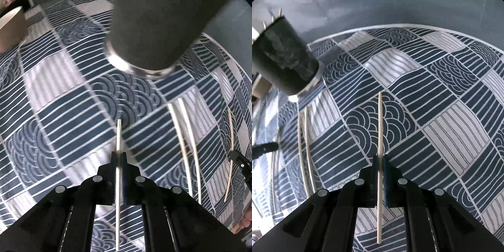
In this image, is the spot at 179,101 over 40 centimetres away from the camera? Return a boolean.
false
Would you say the spot at 84,135 is behind the dark cylindrical holder at pixel 156,29, depth-wise, from the camera's view? Return a boolean.
true
what depth is the spot at 124,80 at
The spot at 124,80 is at a depth of 14.5 centimetres.
If you stretched a string from the spot at 72,143 straight to the pale wooden chopstick at pixel 119,136, how long would it be?
The spot at 72,143 and the pale wooden chopstick at pixel 119,136 sit about 5.3 centimetres from each other.
